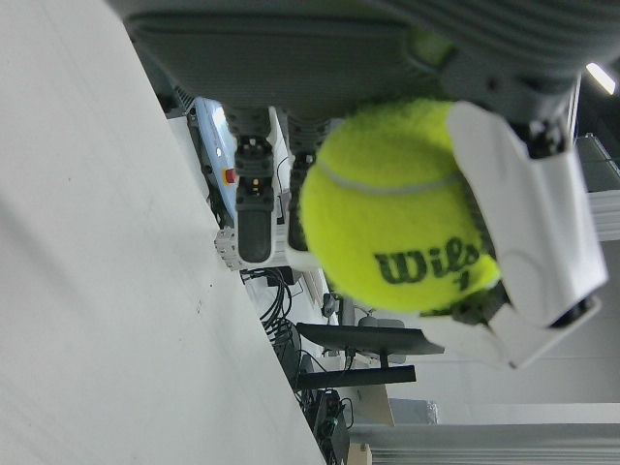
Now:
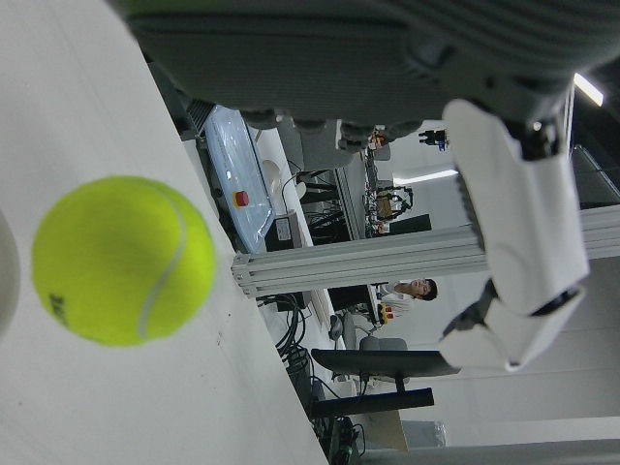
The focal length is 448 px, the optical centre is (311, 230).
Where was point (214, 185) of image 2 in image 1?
[204, 162]
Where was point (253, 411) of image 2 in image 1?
[232, 376]
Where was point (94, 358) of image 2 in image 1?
[72, 317]
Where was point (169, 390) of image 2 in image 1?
[146, 351]
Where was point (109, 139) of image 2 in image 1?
[92, 115]
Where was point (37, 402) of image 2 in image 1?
[16, 351]
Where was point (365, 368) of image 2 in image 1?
[351, 343]
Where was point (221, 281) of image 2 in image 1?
[203, 253]
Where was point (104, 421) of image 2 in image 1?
[80, 374]
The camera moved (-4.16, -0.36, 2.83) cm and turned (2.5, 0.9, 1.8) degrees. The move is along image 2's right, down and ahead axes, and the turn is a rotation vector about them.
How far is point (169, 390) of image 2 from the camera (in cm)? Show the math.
In image 1: (146, 351)
Lens distortion: small
With the camera's turn undone = (146, 351) rotated by (-2.5, -0.9, -1.8) degrees = (140, 378)
Shift in x = 140 - 169 = -29 px
Pixels from centre = 140 - 311 = -171 px
Depth = (focal length * move right - pixels from centre * move ahead) / shift = (448 * (-4.16) - (-171) * 2.83) / (-29) = (-1863.68 - (-483.93)) / (-29) = -1379.75 / (-29) = 47.6 cm
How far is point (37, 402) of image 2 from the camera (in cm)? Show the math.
In image 1: (16, 351)
Lens distortion: small
With the camera's turn undone = (16, 351) rotated by (-2.5, -0.9, -1.8) degrees = (6, 383)
Shift in x = 6 - 37 = -31 px
Pixels from centre = 6 - 311 = -305 px
Depth = (focal length * move right - pixels from centre * move ahead) / shift = (448 * (-4.16) - (-305) * 2.83) / (-31) = (-1863.68 - (-863.15)) / (-31) = -1000.53 / (-31) = 32.3 cm
